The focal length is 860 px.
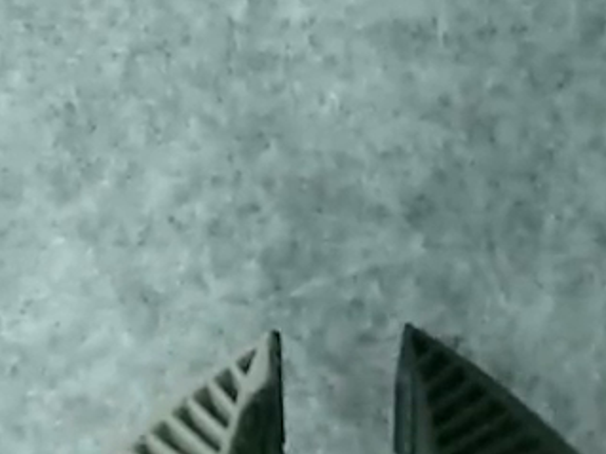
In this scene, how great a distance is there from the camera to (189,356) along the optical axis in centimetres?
13.0

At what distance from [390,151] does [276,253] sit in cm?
2.3

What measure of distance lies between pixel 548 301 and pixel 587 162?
21 mm

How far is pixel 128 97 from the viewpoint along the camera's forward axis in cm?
12.8

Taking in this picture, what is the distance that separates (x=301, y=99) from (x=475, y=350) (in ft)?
0.149

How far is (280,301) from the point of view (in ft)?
0.421

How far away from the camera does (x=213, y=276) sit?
0.422ft

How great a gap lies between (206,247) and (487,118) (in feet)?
0.150

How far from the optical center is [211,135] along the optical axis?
127 mm

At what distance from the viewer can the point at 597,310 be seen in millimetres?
125

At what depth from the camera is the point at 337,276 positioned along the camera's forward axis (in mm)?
127

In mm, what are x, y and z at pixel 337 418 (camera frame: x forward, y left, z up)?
(129, -5, -29)

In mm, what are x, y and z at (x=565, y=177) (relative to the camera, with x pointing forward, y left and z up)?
(125, -39, 7)

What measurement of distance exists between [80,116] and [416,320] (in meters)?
0.058

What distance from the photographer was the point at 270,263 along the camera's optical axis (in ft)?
0.420

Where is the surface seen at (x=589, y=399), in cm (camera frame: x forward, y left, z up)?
(12.6, -4.3, -2.6)

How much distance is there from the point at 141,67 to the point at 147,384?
47 millimetres

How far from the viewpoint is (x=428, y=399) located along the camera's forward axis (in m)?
0.108
